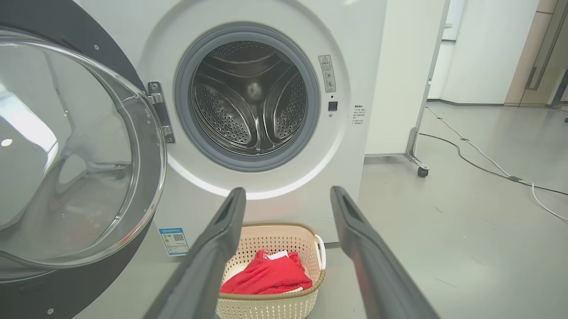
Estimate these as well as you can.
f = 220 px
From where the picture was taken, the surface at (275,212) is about 0.655 metres away.
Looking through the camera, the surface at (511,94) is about 2.773 metres away.
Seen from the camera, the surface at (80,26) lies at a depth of 0.287 metres.
